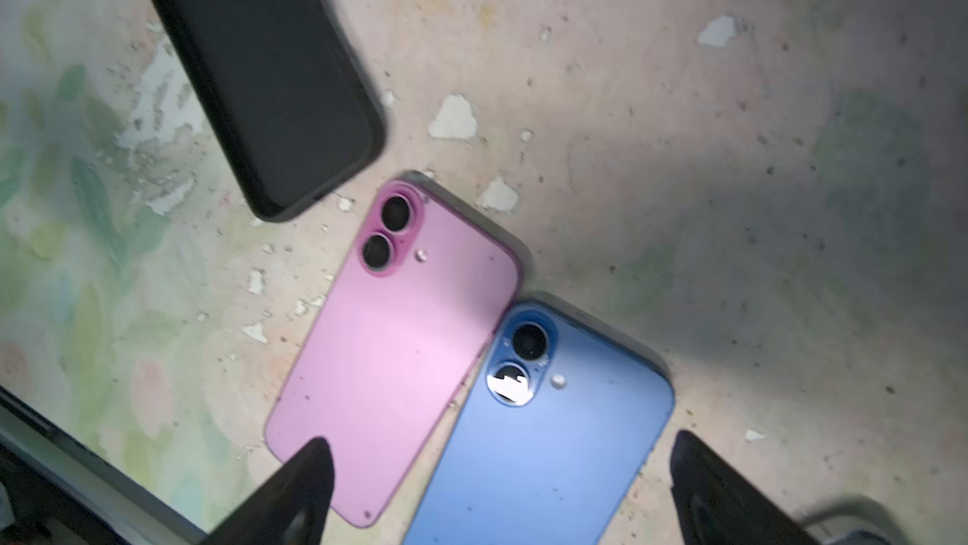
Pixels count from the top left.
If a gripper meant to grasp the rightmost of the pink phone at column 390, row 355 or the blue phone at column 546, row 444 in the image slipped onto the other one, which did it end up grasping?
the pink phone
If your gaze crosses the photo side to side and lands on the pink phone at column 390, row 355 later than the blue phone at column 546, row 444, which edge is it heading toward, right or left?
left
